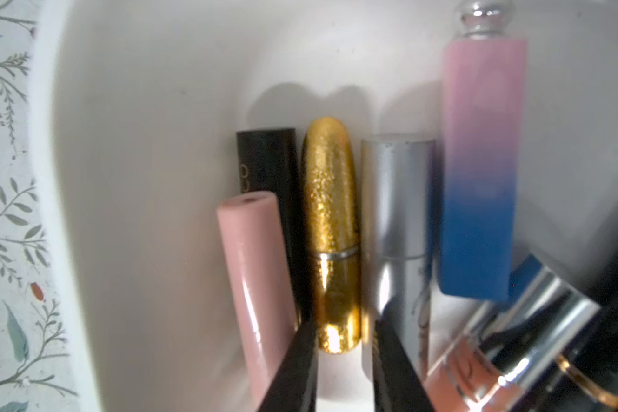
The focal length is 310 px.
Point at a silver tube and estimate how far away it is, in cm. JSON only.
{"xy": [398, 185], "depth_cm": 9.1}
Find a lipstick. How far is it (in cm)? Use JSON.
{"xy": [330, 177], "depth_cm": 9.6}
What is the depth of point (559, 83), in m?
0.093
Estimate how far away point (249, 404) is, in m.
0.113
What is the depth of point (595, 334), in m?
0.091
